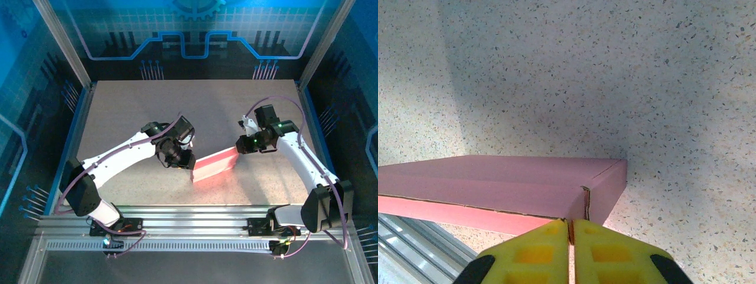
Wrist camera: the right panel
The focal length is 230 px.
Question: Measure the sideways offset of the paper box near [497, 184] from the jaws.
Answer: left by 4.3 centimeters

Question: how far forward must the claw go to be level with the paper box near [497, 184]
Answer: 4.3 centimeters

